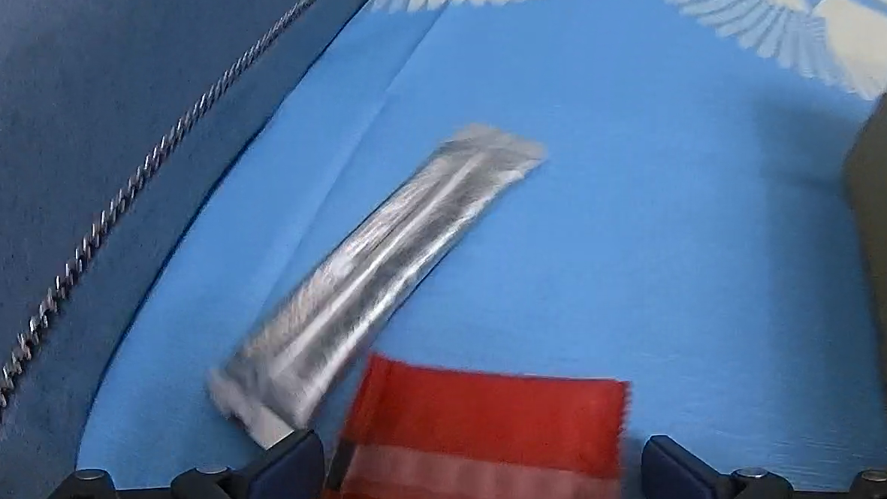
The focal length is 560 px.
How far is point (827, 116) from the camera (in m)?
0.27
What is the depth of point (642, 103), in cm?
26.1
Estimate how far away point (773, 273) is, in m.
0.20
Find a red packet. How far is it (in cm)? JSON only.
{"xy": [494, 463], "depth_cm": 14.7}
